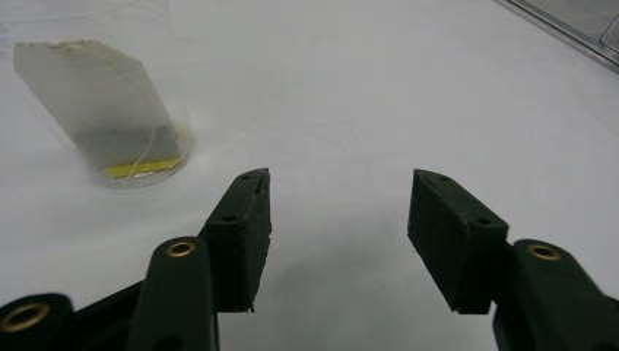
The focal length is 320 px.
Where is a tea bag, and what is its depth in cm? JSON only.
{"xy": [91, 84], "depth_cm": 10.6}
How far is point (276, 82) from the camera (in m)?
0.194
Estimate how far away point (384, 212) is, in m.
0.140
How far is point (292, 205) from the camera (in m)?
0.139
